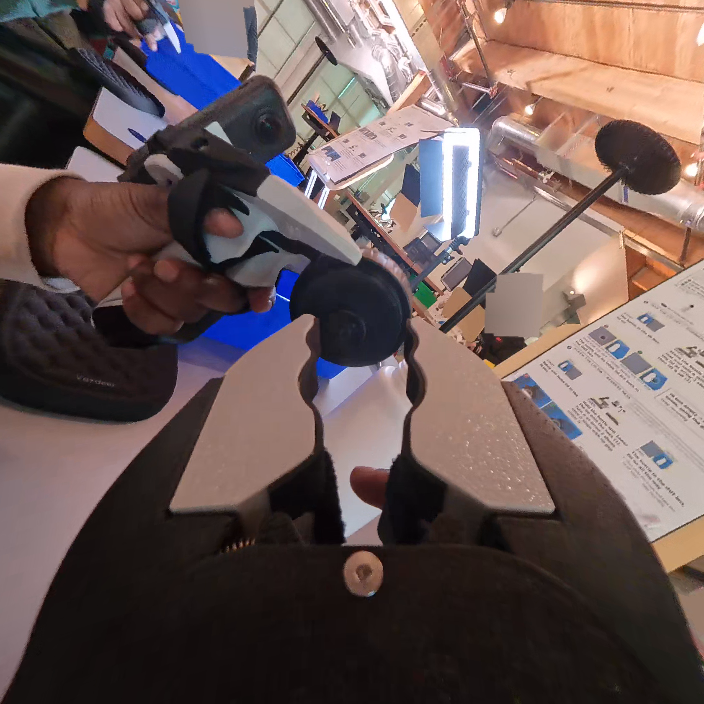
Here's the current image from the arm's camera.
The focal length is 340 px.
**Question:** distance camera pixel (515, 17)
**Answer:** Around 3.58 m.

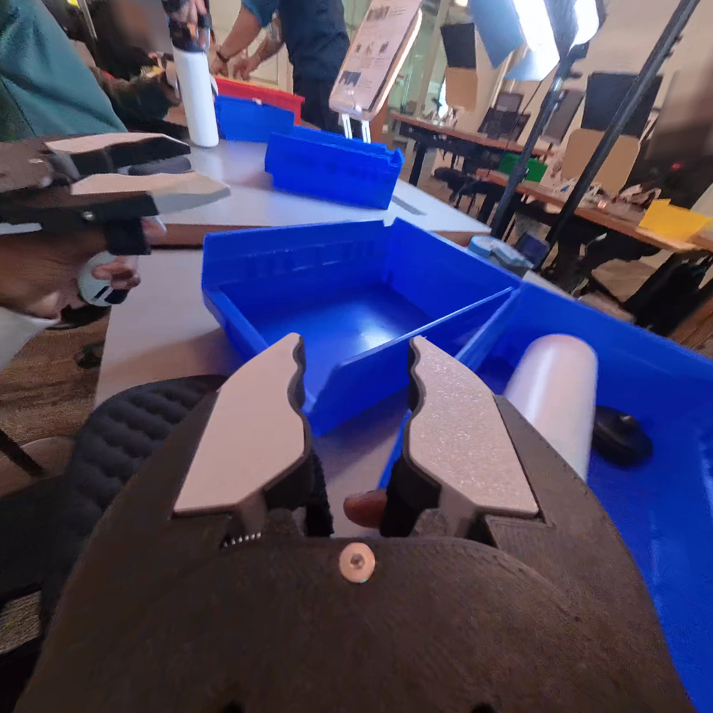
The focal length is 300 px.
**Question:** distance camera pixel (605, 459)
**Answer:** Around 0.30 m.

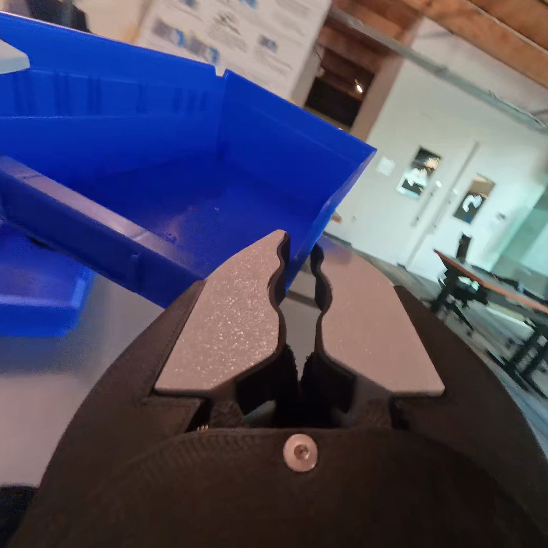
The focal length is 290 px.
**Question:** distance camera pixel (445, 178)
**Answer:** Around 4.42 m.

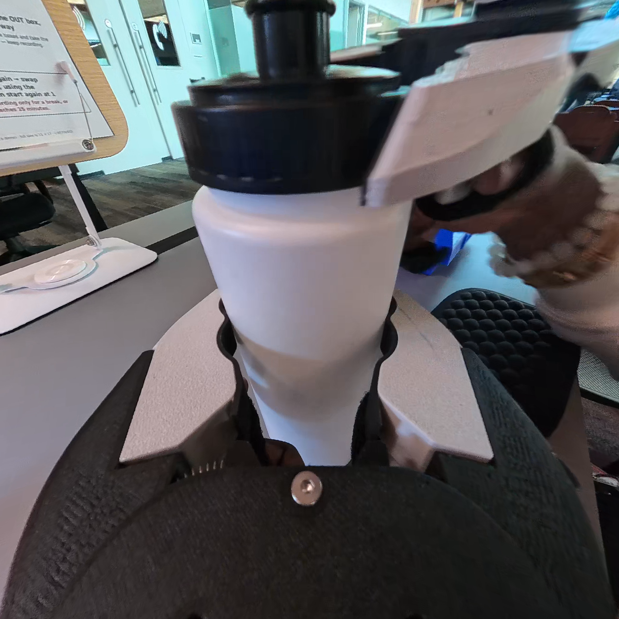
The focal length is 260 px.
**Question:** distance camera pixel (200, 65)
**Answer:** Around 4.34 m.

